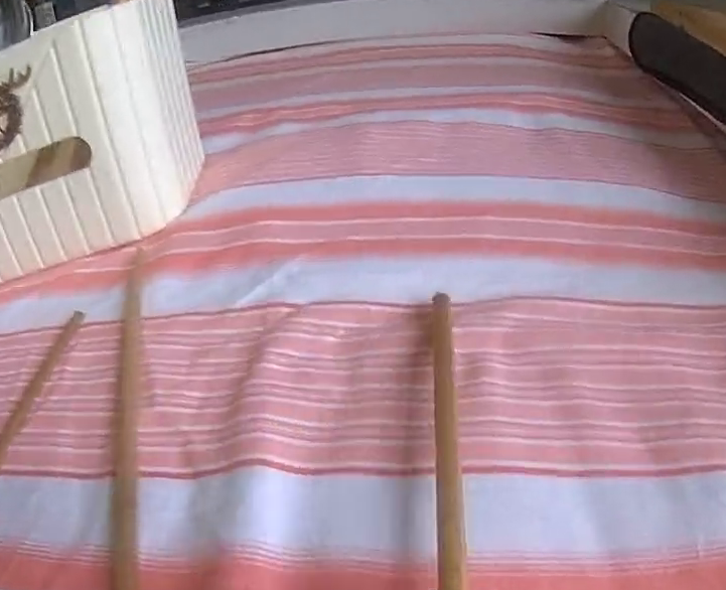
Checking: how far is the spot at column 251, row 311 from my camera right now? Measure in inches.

9.6 in

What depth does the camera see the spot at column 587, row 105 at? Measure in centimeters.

42.3 cm

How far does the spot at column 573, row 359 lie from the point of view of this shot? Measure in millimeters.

198 mm

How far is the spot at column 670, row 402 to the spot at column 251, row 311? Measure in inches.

6.2 in

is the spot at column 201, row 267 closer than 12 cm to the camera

no

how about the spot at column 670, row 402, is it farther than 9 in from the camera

no

